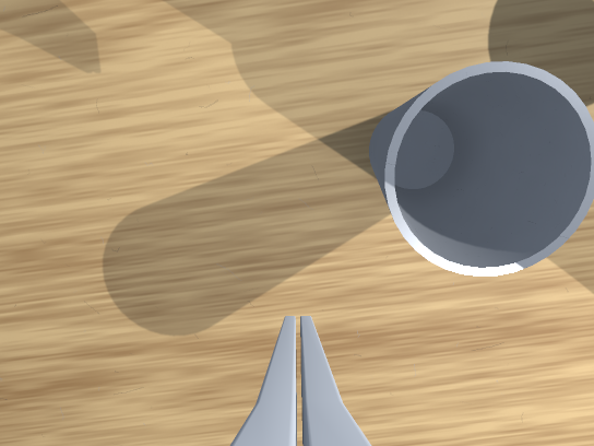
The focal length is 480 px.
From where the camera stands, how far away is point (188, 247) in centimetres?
26.7

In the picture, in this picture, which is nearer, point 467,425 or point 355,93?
point 355,93

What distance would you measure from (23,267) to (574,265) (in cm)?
30.8

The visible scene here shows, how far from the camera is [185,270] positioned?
10.64 inches

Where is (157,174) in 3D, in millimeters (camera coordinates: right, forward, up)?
(-75, 258, 26)

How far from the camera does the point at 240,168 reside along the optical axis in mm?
257

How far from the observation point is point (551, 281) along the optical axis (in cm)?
27.0

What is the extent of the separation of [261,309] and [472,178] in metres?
0.134

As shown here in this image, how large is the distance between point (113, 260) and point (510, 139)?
0.691ft

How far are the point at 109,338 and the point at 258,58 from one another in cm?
17.8

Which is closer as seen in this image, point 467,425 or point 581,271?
point 581,271

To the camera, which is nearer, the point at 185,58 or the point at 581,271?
the point at 185,58

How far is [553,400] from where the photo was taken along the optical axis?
0.940 feet

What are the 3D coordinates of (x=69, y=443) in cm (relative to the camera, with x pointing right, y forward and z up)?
(-13.9, 29.5, -13.4)

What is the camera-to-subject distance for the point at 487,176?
0.696 feet

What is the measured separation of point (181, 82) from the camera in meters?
0.248

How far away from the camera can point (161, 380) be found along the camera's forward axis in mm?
285
